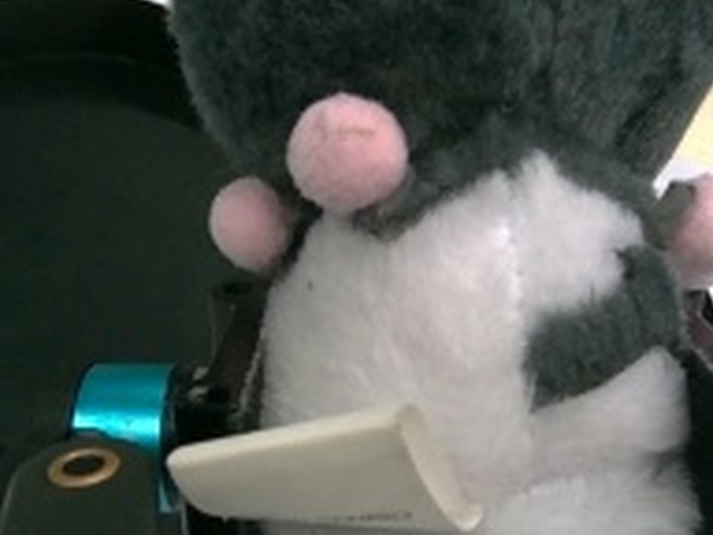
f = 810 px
- Give the 3D distance separating point (677, 5) and point (280, 102).
- 0.039 meters
- dist point (146, 414) to point (436, 1)?
- 0.049 meters
- Compute the depth of point (280, 102) in camera coordinates.
- 0.082 meters
- Find the real distance, not the image one, between point (228, 31) and point (562, 169).
- 0.035 meters
